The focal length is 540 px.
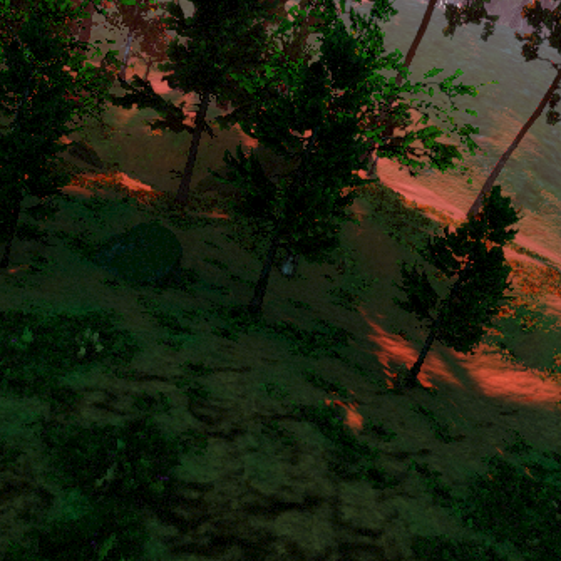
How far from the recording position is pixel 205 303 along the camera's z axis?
17.1 m

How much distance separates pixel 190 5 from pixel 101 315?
3031 inches

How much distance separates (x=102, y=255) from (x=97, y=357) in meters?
6.49

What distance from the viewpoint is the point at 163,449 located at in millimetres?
9302

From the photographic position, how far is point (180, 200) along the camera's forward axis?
2850 centimetres

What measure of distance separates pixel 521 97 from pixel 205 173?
57.0 metres

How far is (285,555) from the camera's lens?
310 inches

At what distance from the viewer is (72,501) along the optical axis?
25.0 feet

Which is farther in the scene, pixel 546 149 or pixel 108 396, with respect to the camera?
pixel 546 149

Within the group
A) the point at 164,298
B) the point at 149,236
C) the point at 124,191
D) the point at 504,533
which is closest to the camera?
the point at 504,533

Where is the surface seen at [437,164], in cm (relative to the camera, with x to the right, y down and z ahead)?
(550, -399, 1881)

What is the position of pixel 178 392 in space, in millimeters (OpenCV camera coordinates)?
(-2174, 2418, 11354)

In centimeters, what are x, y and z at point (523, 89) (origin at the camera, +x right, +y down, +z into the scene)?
(3412, -2661, 7582)

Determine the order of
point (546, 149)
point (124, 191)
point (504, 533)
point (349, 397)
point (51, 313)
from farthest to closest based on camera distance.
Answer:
point (546, 149) → point (124, 191) → point (349, 397) → point (51, 313) → point (504, 533)

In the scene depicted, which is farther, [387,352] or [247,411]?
[387,352]

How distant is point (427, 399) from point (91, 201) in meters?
14.2

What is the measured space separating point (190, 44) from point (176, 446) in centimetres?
2054

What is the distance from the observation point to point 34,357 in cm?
1080

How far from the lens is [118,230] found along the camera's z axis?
20.4m

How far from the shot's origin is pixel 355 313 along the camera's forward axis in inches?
859

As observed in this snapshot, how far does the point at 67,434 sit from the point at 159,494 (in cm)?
205

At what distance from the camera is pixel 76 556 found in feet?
22.0

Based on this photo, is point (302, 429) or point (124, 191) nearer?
point (302, 429)
